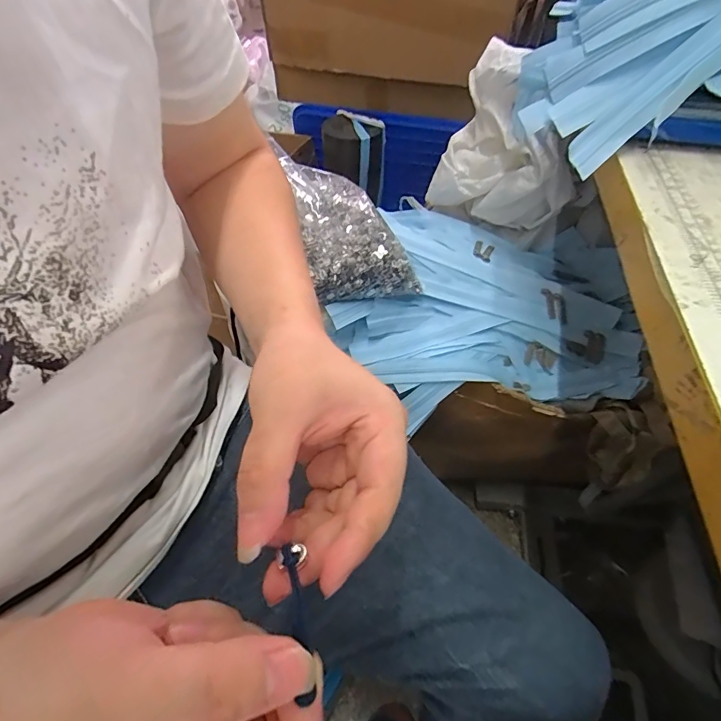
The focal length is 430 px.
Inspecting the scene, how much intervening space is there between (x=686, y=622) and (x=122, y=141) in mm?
966

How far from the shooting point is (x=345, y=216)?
0.57 meters

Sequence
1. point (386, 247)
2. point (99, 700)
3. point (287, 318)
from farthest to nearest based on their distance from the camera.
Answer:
point (386, 247), point (287, 318), point (99, 700)

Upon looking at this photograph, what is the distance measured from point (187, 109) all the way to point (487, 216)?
16.34 inches

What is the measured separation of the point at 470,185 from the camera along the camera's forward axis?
58.1cm

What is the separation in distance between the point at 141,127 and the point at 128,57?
31 mm

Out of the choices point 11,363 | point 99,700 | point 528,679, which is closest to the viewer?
point 99,700

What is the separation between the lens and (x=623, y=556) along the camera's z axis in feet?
2.62

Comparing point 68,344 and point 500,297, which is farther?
point 500,297

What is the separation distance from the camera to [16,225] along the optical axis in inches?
7.26

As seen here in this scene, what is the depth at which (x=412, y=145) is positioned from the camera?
100.4 cm

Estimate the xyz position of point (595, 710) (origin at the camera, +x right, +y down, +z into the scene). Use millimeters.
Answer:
(186, 277, 337)

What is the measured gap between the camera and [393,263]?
54.7 centimetres

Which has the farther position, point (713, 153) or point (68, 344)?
point (713, 153)

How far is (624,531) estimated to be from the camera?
814 millimetres

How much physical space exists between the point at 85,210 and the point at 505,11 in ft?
2.88

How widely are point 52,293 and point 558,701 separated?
1.415 feet

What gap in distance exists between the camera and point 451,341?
22.84 inches

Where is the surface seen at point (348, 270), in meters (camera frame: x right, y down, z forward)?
(-0.015, -0.109, 0.515)

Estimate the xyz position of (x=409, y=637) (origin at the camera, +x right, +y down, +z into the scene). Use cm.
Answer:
(3.8, 21.6, 33.3)

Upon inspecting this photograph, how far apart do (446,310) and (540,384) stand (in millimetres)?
163

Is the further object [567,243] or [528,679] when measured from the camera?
[567,243]

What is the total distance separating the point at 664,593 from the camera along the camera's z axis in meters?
0.73
